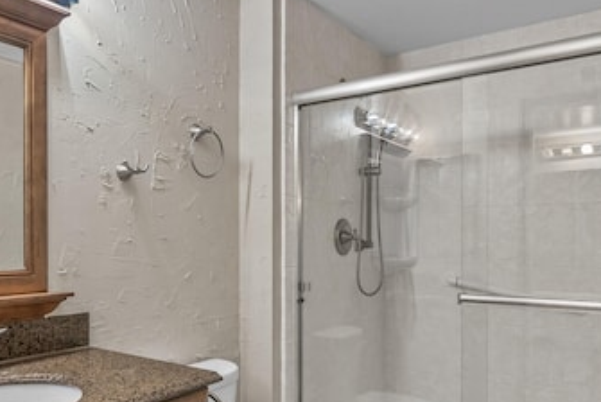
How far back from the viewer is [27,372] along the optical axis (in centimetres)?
119

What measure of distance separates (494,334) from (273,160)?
1376mm

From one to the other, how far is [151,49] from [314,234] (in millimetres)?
1032

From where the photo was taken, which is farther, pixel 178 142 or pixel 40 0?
pixel 178 142

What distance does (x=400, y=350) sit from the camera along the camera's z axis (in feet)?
8.68

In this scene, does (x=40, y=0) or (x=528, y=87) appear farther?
(x=528, y=87)

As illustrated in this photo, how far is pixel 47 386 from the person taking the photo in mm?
1144

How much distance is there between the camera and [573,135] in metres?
2.43

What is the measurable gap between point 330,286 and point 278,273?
0.33 m

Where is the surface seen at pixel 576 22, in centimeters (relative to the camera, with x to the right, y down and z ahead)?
(127, -82, 263)

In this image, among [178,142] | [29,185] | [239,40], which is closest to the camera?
[29,185]

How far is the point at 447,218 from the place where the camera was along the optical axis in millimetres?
2537

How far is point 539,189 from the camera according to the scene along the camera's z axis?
252cm

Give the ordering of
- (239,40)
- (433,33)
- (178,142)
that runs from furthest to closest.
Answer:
1. (433,33)
2. (239,40)
3. (178,142)

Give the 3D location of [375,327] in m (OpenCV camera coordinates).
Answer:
(0.38, 0.66, 2.63)

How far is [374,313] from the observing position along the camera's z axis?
262 cm

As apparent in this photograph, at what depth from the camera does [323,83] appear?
8.13 feet

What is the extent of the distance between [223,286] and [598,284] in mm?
1629

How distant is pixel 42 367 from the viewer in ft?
4.10

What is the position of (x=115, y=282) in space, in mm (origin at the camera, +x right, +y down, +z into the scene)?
(-614, 272, 1623)

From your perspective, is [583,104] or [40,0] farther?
[583,104]

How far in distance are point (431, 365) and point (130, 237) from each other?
1682mm

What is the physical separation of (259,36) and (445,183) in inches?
43.7
